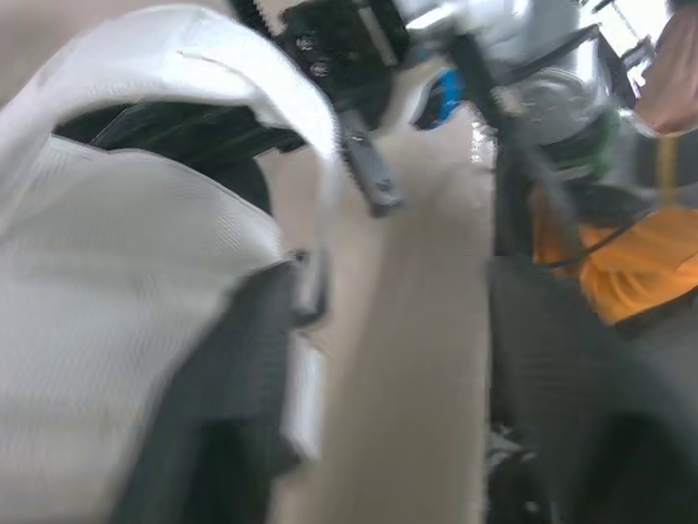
more distant of the point at (377, 255) / the point at (97, 154): point at (377, 255)
straight-line distance the point at (367, 155) to the point at (369, 329) (centimeters): 11.9
camera-to-point at (452, 452) distance (centimeters): 25.0
d(the point at (328, 27), the point at (390, 187)) (centimeters): 5.7
direct distance the point at (452, 452)–the point at (377, 255) (centimeters): 11.9
the point at (369, 329) camera depth (centimeters): 25.6
camera range to the point at (367, 155) (centimeters): 16.2
